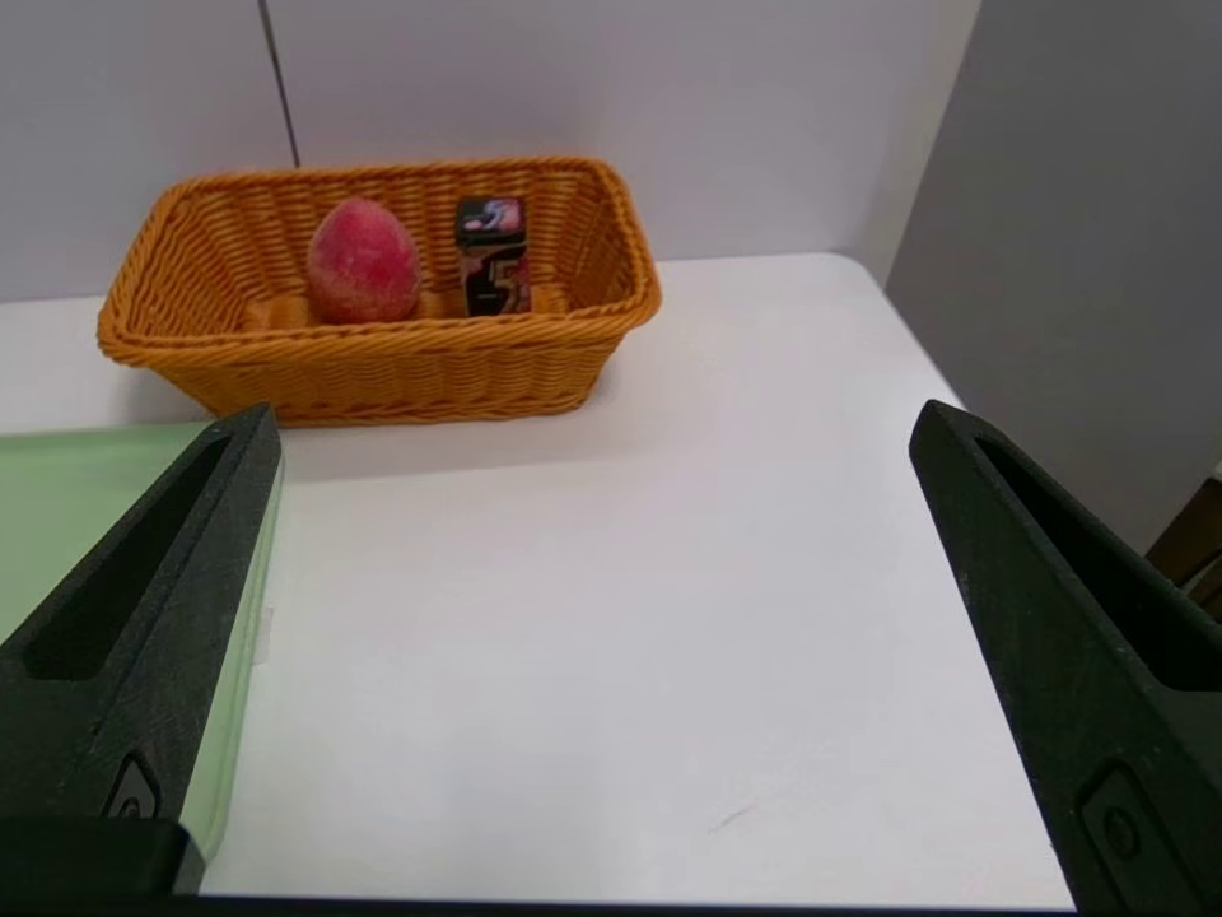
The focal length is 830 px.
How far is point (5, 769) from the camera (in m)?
0.064
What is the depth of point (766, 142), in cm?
55.8
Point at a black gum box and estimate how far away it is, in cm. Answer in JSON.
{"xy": [489, 227], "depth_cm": 46.1}
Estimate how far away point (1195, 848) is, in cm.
6.4
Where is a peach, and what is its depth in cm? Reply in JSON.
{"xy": [364, 278], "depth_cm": 49.2}
